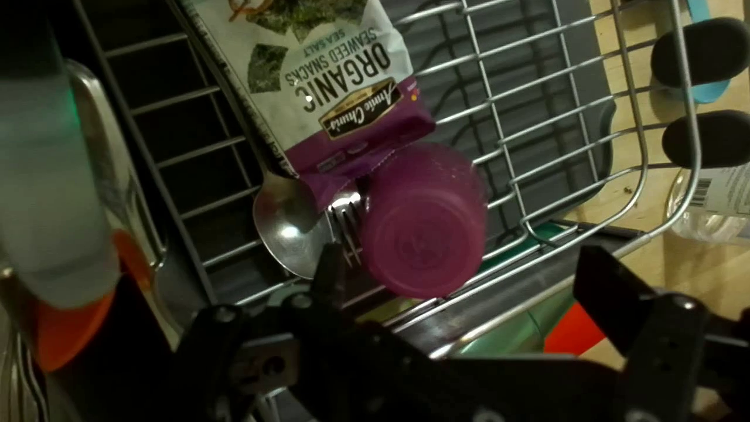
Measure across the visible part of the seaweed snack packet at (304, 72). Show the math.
Real size: about 8.4 cm
Endpoints: (246, 108), (390, 20)
Apparent size = sqrt((390 - 246)^2 + (108 - 20)^2) = 169 px
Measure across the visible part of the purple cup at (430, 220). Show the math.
Real size: about 5.6 cm
Endpoints: (365, 216), (485, 225)
Apparent size = sqrt((485 - 365)^2 + (225 - 216)^2) = 120 px
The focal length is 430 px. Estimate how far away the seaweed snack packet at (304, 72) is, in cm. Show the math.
Distance = focal length * real size / apparent size = 430 * 8.4 / 169 = 21.4 cm
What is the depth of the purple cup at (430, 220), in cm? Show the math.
Distance = focal length * real size / apparent size = 430 * 5.6 / 120 = 20.1 cm
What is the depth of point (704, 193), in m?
0.407
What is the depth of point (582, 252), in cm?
15.5
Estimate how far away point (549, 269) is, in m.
0.282
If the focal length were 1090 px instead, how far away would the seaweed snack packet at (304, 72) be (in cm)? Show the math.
Distance = focal length * real size / apparent size = 1090 * 8.4 / 169 = 54.2 cm
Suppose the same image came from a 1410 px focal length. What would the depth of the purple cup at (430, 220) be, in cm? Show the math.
Distance = focal length * real size / apparent size = 1410 * 5.6 / 120 = 65.8 cm
